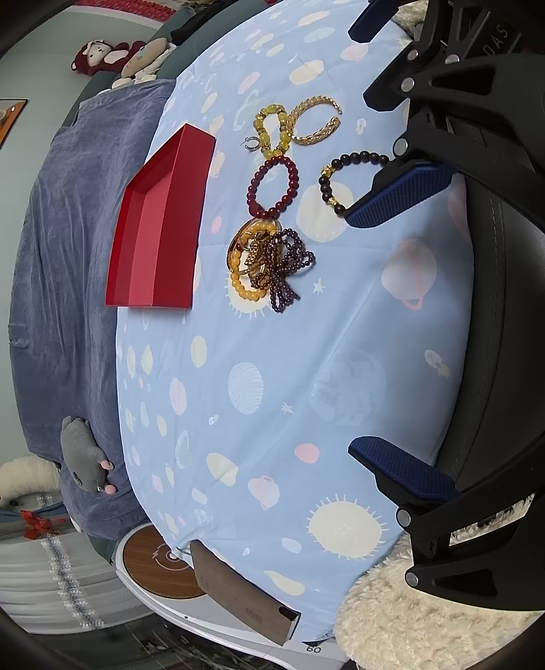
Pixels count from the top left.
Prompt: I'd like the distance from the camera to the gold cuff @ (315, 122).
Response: Close to 16.9 cm.

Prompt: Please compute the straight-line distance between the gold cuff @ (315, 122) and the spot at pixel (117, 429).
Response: That's roughly 109.1 cm.

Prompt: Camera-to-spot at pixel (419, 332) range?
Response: Maybe 12.9 cm.

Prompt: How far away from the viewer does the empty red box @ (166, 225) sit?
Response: Close to 24.1 cm.

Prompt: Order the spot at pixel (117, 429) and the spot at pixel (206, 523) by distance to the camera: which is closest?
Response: The spot at pixel (206, 523), by the look of it.

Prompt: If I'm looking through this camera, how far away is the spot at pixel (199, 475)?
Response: The spot at pixel (199, 475) sits about 27.9 cm away.

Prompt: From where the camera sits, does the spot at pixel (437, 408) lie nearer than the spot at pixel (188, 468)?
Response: Yep

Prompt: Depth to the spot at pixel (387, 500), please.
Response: I'd estimate 13.4 cm.

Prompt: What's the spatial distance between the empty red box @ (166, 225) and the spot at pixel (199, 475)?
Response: The distance is about 29.5 cm.

